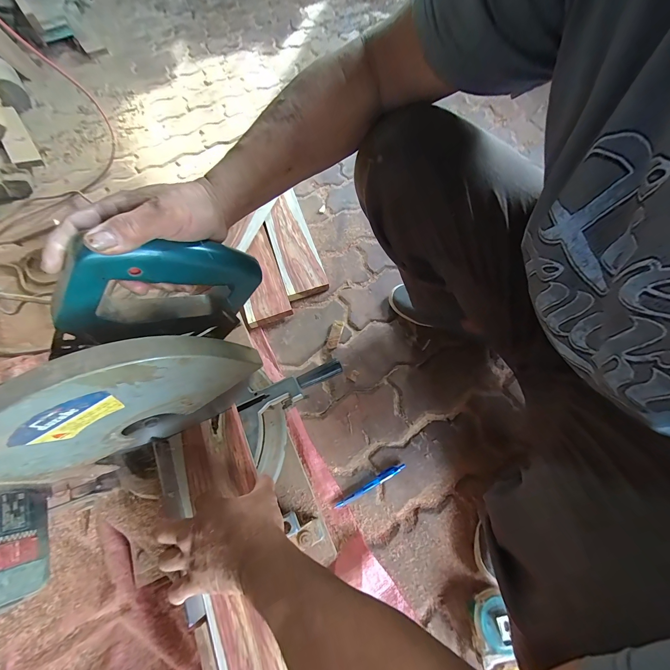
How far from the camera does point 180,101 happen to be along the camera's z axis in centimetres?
103.6

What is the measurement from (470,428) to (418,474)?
134 mm

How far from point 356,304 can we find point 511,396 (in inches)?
14.57

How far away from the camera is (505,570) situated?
205 mm

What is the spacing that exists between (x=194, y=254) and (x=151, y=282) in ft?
0.16

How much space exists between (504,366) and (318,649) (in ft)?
1.88

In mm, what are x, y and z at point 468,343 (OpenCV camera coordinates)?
(286, 18, 628)

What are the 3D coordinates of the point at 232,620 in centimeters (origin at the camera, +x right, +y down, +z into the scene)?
(-12.2, 33.9, 34.9)

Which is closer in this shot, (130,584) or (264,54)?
(130,584)

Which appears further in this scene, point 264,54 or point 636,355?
point 264,54

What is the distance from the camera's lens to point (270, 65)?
1122mm

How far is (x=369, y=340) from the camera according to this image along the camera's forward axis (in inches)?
25.38

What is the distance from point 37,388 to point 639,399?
427mm

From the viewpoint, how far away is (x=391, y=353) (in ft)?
2.07

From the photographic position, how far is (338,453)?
0.55 metres

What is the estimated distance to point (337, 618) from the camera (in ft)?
0.67

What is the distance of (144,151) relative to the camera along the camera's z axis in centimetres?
95.1

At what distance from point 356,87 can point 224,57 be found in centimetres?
126.6

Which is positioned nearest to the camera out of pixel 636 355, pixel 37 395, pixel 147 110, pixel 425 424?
pixel 636 355

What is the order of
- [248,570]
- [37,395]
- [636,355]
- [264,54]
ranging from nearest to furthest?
[636,355] < [37,395] < [248,570] < [264,54]

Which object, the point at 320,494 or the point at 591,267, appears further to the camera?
the point at 320,494

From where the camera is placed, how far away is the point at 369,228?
785mm

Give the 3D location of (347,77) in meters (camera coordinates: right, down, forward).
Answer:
(0.012, -0.258, 0.295)
